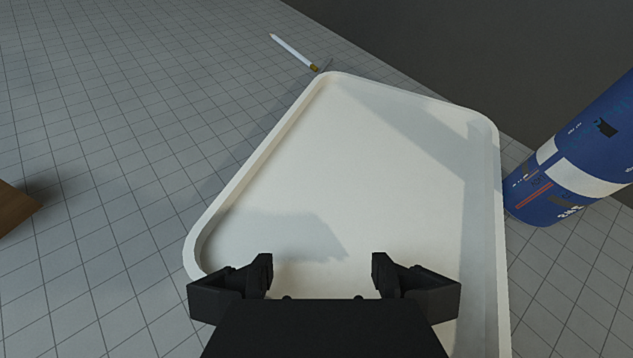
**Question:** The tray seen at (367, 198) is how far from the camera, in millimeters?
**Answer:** 222 mm

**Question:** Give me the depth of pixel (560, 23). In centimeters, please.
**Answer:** 43.6 cm

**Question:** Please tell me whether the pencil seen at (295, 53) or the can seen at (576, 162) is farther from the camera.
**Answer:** the pencil

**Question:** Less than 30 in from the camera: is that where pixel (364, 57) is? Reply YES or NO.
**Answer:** YES

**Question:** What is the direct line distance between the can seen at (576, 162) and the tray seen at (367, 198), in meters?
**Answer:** 0.146 m

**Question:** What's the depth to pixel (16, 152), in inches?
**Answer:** 9.0 in

